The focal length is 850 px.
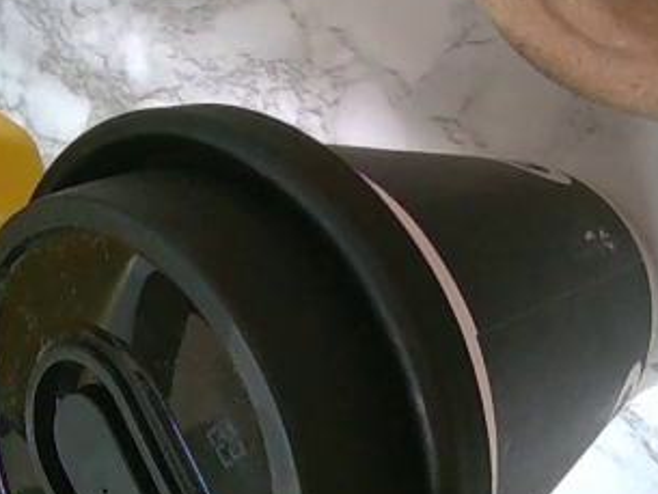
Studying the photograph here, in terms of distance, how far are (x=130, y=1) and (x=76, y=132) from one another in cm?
5.5

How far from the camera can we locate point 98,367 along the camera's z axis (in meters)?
0.11

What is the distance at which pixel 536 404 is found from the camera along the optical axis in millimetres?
117

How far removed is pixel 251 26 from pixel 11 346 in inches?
5.91

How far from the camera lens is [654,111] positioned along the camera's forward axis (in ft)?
0.33

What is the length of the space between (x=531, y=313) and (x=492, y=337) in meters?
0.01

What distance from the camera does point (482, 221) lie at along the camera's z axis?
0.404ft

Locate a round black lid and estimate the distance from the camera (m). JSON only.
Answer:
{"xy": [149, 380], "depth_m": 0.105}

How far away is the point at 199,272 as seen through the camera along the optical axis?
9.2cm

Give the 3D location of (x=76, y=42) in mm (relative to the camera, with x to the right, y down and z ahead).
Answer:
(-87, -71, 304)

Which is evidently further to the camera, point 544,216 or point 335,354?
point 544,216

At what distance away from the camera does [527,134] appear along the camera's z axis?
0.645 ft

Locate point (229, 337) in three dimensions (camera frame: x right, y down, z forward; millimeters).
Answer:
(-10, 10, 91)

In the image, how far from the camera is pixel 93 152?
12.0 cm

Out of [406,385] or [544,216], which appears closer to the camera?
[406,385]

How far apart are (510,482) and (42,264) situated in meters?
0.07

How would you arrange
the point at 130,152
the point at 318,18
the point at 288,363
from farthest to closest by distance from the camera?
the point at 318,18
the point at 130,152
the point at 288,363

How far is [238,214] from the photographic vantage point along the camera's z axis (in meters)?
0.10
